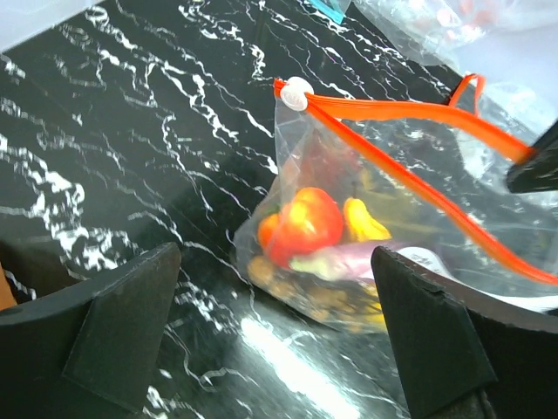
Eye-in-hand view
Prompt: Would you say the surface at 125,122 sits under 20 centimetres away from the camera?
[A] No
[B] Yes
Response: A

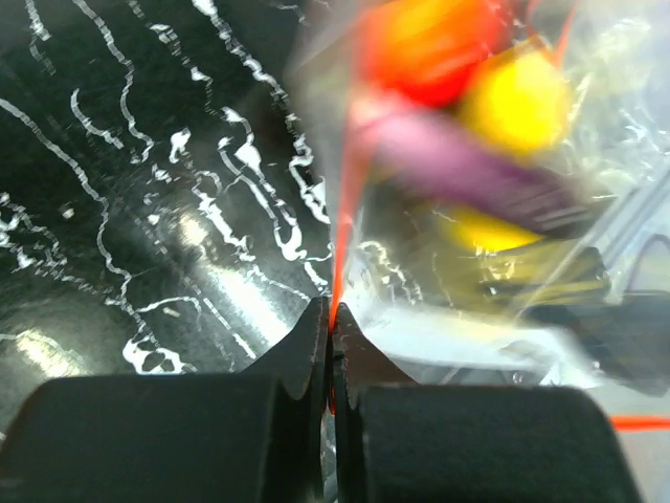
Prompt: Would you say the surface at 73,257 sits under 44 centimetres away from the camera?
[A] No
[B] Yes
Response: B

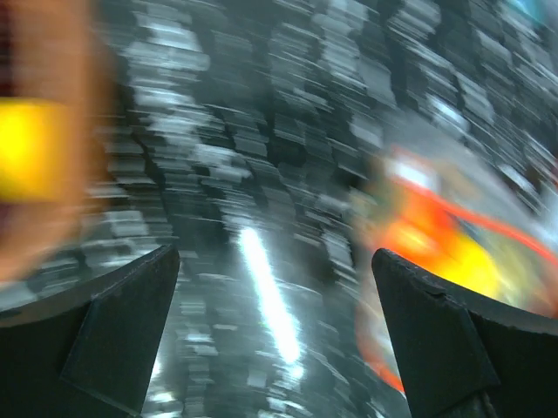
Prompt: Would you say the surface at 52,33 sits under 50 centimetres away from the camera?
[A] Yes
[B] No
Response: A

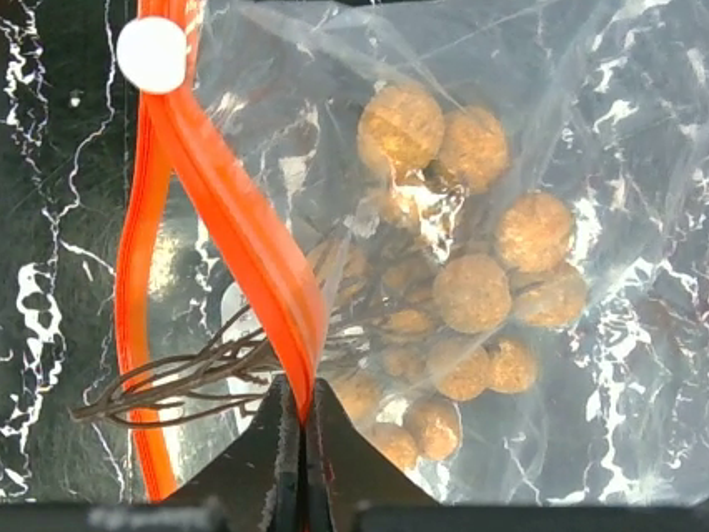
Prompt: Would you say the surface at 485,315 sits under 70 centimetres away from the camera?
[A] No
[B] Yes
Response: B

